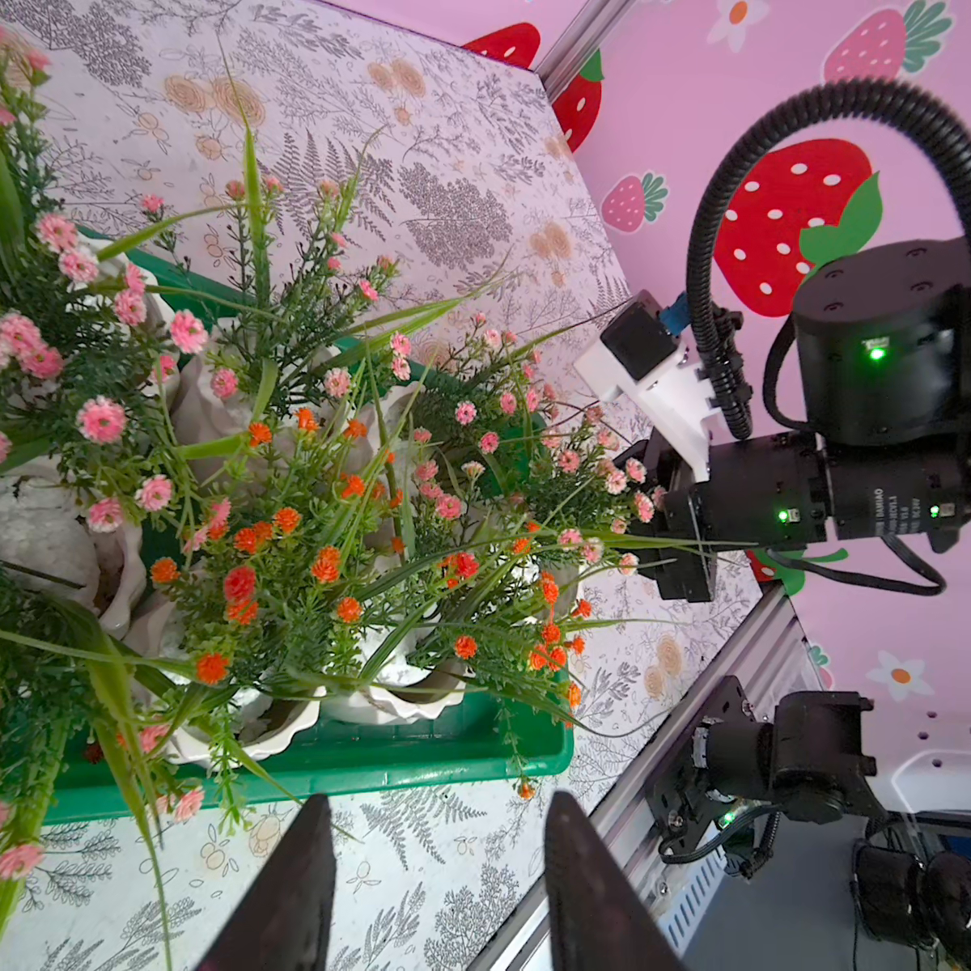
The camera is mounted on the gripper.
Q1. With respect to the gripper, is the white pot at <112, 588> located on the left or on the right?
A1. left

Q2. Please estimate how far the white pot at <112, 588> lies ahead of the gripper tips along its pointing axis.
A2. 12.9 cm

